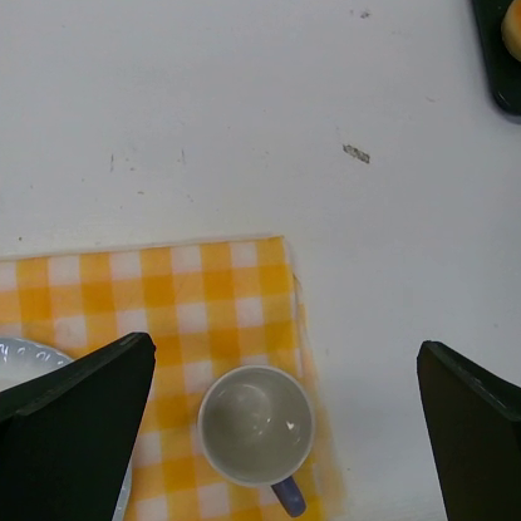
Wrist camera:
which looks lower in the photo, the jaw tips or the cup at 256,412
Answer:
the cup at 256,412
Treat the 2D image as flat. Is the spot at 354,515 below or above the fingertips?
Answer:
below
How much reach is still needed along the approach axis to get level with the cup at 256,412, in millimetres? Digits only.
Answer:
94
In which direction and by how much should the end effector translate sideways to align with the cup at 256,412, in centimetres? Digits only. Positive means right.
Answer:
-3.1
